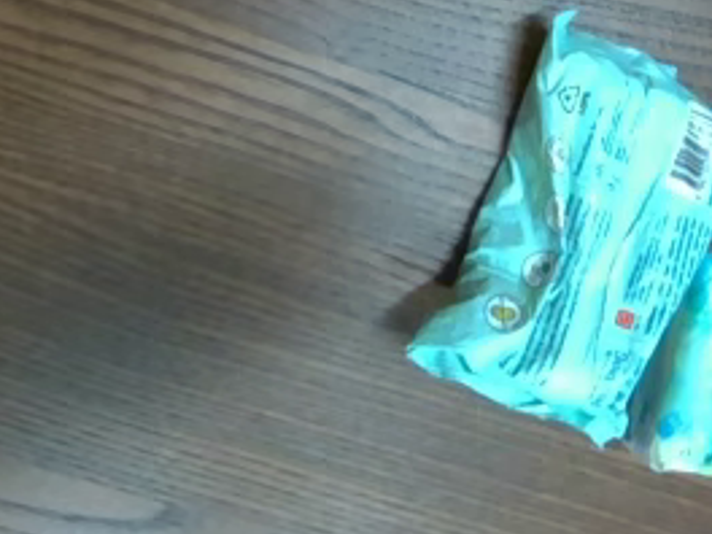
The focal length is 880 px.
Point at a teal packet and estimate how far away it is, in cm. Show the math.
Pixel: (624, 165)
Edge pixels: (512, 406), (663, 66)
Apparent size = √((663 − 512)² + (406 − 66)²) = 372 px
Physical size ≈ 11.8 cm
Distance = focal length × physical size ÷ apparent size = 880 × 11.8 ÷ 372 = 27.9 cm
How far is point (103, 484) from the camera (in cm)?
30.1
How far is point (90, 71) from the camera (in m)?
0.280
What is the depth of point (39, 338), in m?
0.291
